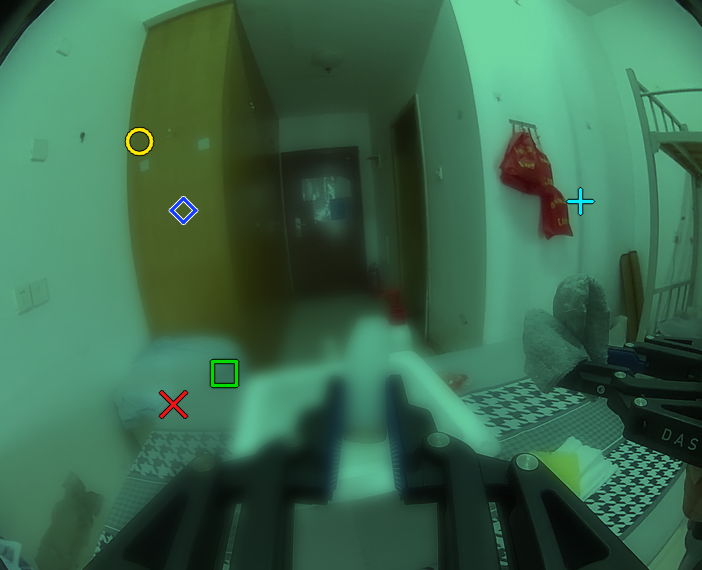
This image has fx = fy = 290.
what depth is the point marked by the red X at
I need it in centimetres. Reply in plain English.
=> The picture puts the point marked by the red X at a depth of 48.7 cm.
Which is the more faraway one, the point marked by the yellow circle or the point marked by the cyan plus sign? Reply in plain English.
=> Comparing how far the point marked by the yellow circle and the point marked by the cyan plus sign are from the camera, the farther is the point marked by the cyan plus sign.
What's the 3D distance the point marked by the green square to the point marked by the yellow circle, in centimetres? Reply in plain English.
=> Measured in 3D, the distance from the point marked by the green square to the point marked by the yellow circle is 130.7 cm.
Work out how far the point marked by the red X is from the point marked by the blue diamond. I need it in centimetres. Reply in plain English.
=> Between the point marked by the red X and the point marked by the blue diamond, the distance is 108.6 cm.
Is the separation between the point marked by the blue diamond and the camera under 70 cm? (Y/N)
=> N.
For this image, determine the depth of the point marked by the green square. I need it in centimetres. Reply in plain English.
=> The picture puts the point marked by the green square at a depth of 119.9 cm.
